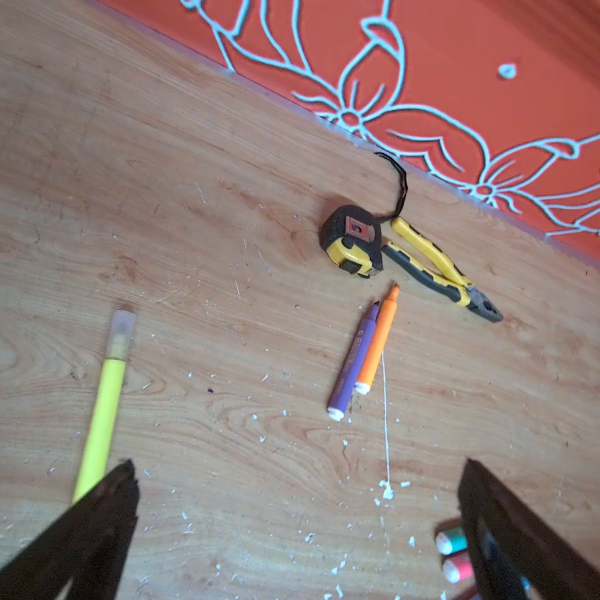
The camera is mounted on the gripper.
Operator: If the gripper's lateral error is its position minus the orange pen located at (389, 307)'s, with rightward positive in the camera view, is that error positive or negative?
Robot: negative
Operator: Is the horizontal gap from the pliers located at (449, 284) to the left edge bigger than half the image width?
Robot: yes
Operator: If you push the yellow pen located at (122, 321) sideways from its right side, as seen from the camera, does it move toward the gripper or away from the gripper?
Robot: away from the gripper
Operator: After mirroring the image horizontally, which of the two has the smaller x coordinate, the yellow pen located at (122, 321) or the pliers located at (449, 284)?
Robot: the pliers
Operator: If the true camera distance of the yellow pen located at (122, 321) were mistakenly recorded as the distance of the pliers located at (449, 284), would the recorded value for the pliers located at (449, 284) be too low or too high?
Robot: too low
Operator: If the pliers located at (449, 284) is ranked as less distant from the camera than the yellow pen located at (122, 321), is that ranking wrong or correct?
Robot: wrong
